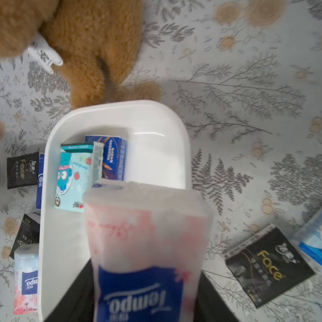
The Euclidean distance from the teal packet near (75, 178) to the dark blue packet near (112, 155) measures 5.0cm.
The real-world distance between the point at (136, 74) and the point at (244, 298) is approximately 29.0cm.
The distance from the camera to the dark blue packet near (112, 155) comes out to 21.5cm.
The distance from the camera to the teal packet near (75, 178) comes out to 18.8cm.
Seen from the camera, the point at (34, 263) lies at a depth of 21.2cm.
When the point at (187, 280) and the point at (136, 74) are compared by camera distance, the farther is the point at (136, 74).
In this photo, of the point at (55, 26) and the point at (244, 298), the more distant one is the point at (244, 298).
